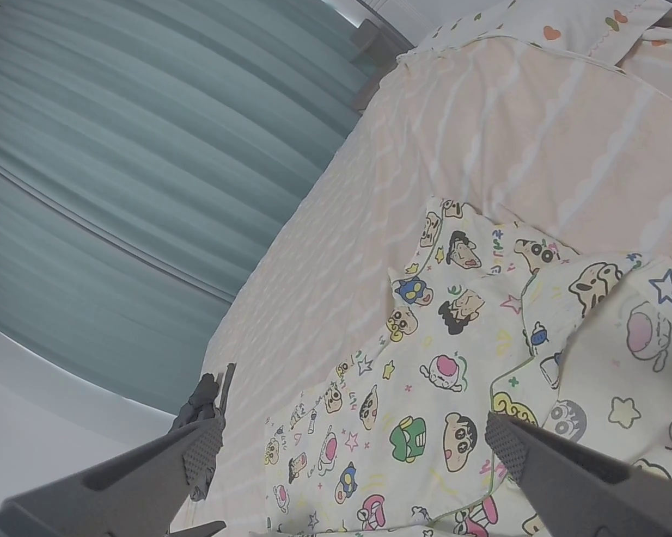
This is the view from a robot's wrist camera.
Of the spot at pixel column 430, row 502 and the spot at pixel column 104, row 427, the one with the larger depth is the spot at pixel column 104, row 427.
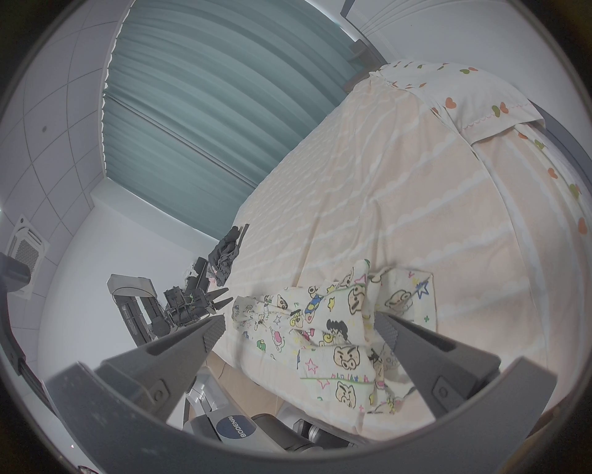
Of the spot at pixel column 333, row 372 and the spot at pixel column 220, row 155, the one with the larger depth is the spot at pixel column 220, row 155.
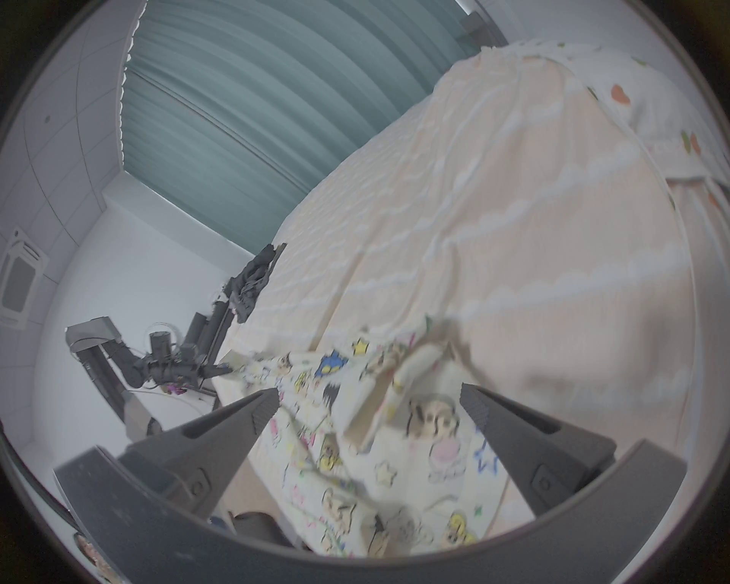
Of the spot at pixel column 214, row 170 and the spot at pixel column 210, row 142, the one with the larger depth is the spot at pixel column 214, row 170.
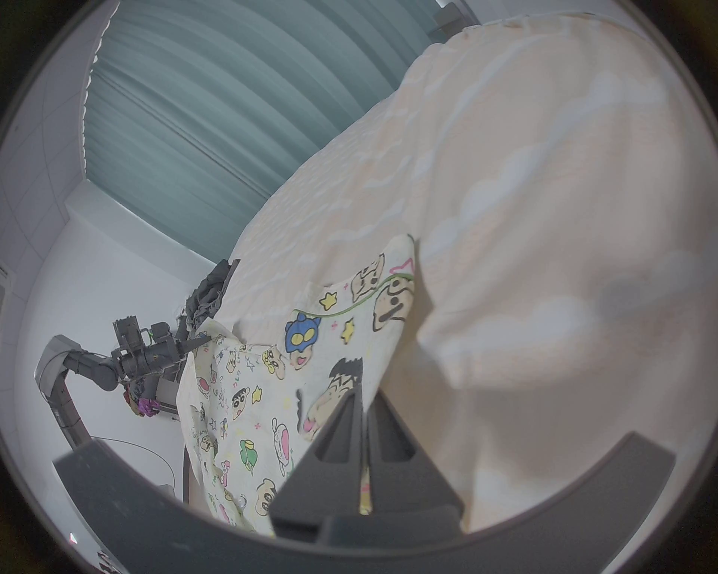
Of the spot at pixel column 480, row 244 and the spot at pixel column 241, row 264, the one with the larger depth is the spot at pixel column 241, row 264.
